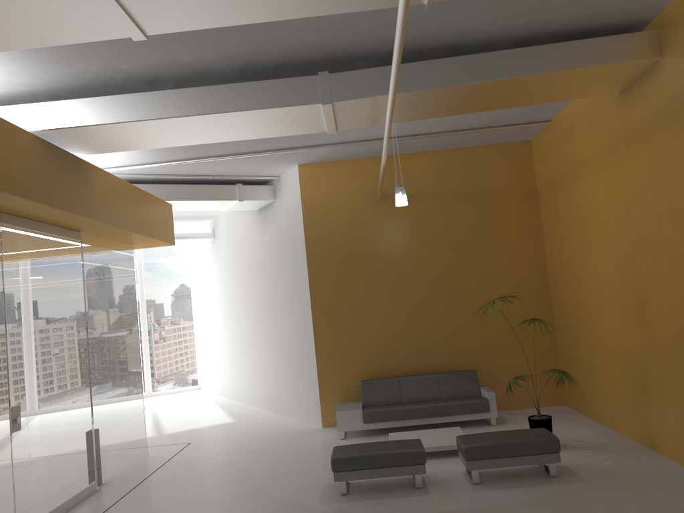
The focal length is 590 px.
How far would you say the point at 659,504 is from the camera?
17.0ft

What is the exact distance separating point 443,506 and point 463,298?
188 inches

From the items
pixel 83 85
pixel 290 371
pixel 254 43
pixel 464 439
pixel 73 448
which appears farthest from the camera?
pixel 290 371

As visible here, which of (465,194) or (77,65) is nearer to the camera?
(77,65)

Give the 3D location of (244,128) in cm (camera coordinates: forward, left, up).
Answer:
(646, 106, 140)

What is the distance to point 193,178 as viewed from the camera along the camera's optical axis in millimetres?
10349

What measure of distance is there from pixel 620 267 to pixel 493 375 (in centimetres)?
339

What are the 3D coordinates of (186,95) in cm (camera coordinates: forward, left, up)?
(593, 156, 161)

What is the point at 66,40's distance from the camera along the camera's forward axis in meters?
4.29

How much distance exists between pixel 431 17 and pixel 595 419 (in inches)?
243

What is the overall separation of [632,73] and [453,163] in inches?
167

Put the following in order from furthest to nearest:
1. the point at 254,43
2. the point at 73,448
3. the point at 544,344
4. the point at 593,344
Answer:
the point at 544,344 → the point at 593,344 → the point at 73,448 → the point at 254,43

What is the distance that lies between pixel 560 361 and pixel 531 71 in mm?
5595

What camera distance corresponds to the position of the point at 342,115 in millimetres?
6307

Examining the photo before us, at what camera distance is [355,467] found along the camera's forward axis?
6267mm

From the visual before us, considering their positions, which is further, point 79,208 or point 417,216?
point 417,216

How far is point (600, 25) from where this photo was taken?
5.85 metres

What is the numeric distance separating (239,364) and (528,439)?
28.4 feet

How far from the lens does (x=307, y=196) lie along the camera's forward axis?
1024 centimetres

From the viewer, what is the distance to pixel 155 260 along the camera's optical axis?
1687cm

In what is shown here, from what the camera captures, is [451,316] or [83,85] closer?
[83,85]

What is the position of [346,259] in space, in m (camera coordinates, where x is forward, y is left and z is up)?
(10.13, -0.07, -0.05)

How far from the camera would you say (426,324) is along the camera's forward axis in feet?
32.8
